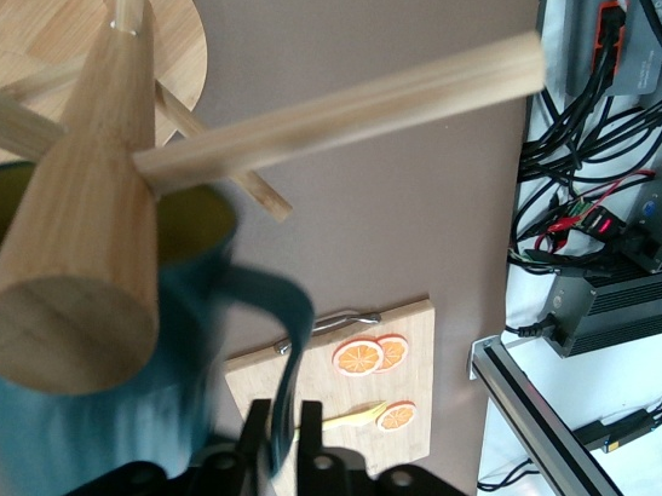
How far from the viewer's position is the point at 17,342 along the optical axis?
6.3 cm

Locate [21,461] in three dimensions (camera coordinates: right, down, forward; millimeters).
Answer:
(-87, 60, 125)

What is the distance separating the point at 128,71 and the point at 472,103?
0.107m

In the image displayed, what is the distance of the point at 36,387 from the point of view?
67 millimetres

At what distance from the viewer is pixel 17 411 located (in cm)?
11.9

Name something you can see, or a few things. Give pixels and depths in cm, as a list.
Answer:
- cup [72,420]: 12.0 cm

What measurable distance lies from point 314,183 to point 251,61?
11.1 cm

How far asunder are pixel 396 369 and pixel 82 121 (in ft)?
1.661

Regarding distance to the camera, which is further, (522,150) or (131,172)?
(522,150)

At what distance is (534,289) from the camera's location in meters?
0.587

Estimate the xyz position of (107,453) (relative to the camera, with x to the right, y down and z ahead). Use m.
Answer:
(-0.062, 0.057, 0.125)

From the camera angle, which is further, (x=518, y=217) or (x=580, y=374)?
(x=580, y=374)

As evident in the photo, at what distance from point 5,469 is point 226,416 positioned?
430 millimetres

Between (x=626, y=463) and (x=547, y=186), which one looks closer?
(x=547, y=186)

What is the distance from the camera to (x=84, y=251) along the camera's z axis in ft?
0.211

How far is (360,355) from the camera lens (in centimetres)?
51.3

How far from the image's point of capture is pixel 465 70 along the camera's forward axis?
0.075m

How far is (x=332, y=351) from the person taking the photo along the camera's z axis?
50.5 centimetres
